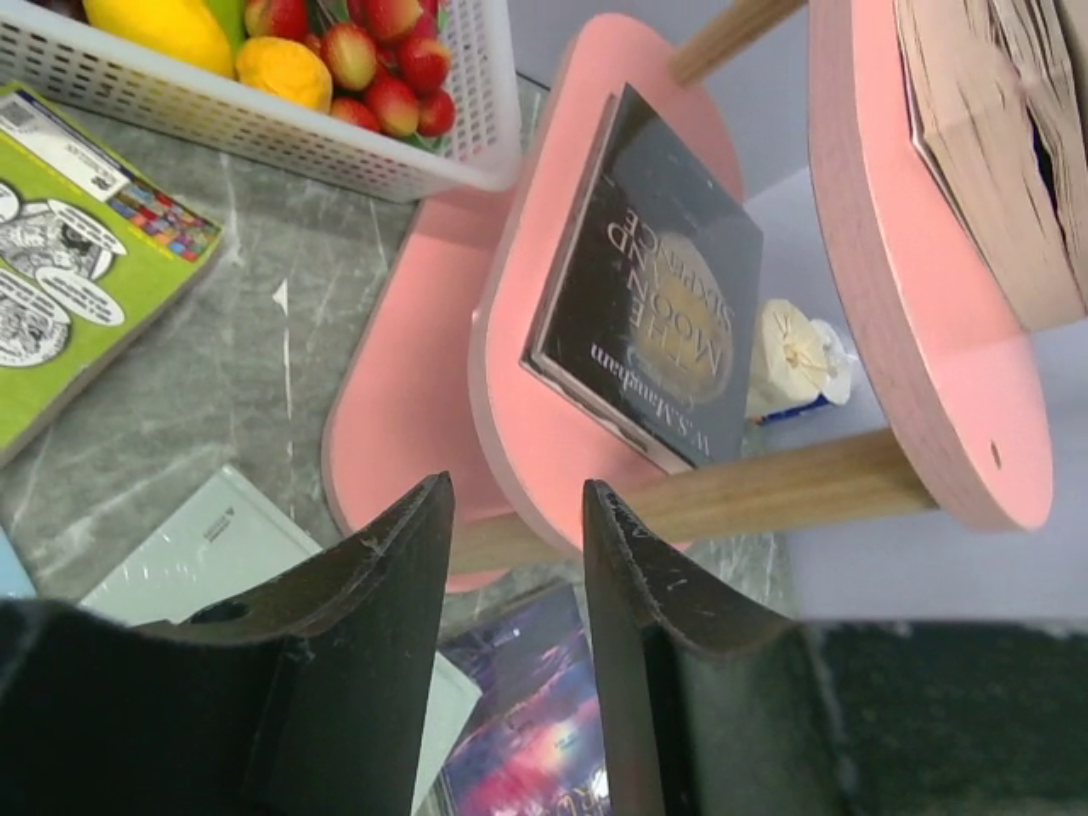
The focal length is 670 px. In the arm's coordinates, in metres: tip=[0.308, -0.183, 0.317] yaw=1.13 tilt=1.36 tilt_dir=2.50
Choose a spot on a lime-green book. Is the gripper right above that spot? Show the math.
Lime-green book: at (99, 247)
Where the gripper would land: (172, 596)
Offset right in the picture ≈ -0.076 m
Offset up in the picture ≈ 0.172 m
Picture right, in the arm's axes = (cos(yaw), sin(yaw)) = (cos(1.13), sin(1.13)) = (0.427, 0.904)
Picture up, in the arm's axes = (-sin(yaw), cos(yaw)) = (-0.904, 0.427)
Move = offset right * picture right + offset up * picture up = -0.076 * (0.427, 0.904) + 0.172 * (-0.904, 0.427) = (-0.188, 0.005) m
New position = tip + move = (0.308, -0.183) + (-0.188, 0.005) = (0.120, -0.178) m
Length of the move = sqrt((-0.188)^2 + 0.005^2) = 0.188 m
Lined up (within 0.02 m)? 0.188 >= 0.02, so no
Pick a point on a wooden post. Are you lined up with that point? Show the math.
Wooden post: at (855, 476)
Where the gripper would land: (172, 596)
Offset right in the picture ≈ 0.124 m
Offset up in the picture ≈ 0.024 m
Picture right, in the arm's axes = (cos(yaw), sin(yaw)) = (cos(1.13), sin(1.13)) = (0.427, 0.904)
Picture up, in the arm's axes = (-sin(yaw), cos(yaw)) = (-0.904, 0.427)
Move = offset right * picture right + offset up * picture up = 0.124 * (0.427, 0.904) + 0.024 * (-0.904, 0.427) = (0.031, 0.122) m
New position = tip + move = (0.308, -0.183) + (0.031, 0.122) = (0.339, -0.061) m
Length of the move = sqrt(0.031^2 + 0.122^2) = 0.126 m
Lined up (within 0.02 m)? 0.126 >= 0.02, so no
